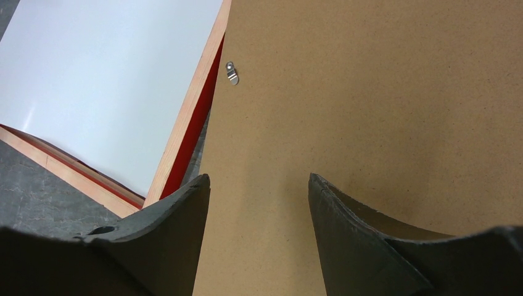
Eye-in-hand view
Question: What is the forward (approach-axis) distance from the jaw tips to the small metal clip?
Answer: 4.5 inches

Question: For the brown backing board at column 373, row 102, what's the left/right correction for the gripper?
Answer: 3.0 inches right

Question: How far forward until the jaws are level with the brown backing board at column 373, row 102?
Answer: 2.2 inches

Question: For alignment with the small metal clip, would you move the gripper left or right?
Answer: Left

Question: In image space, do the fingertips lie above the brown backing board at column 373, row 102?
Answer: No

